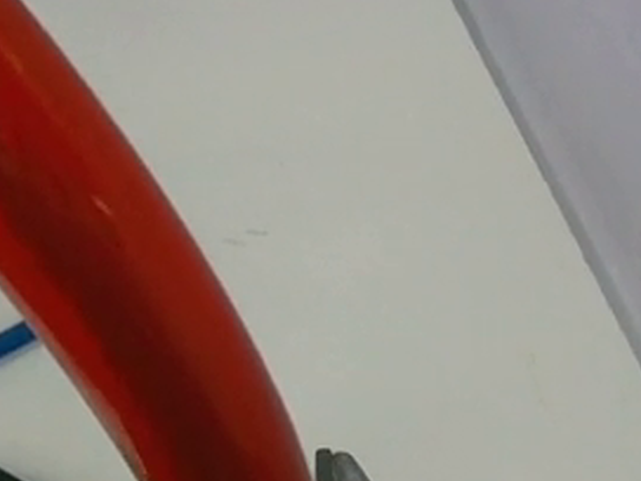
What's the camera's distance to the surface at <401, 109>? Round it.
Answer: 72 cm.
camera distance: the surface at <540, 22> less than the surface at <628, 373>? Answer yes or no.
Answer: No.
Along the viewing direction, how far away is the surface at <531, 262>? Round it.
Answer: 69 cm.
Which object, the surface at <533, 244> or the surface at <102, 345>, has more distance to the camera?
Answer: The surface at <533, 244>.
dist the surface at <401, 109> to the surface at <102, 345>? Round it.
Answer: 66 cm.
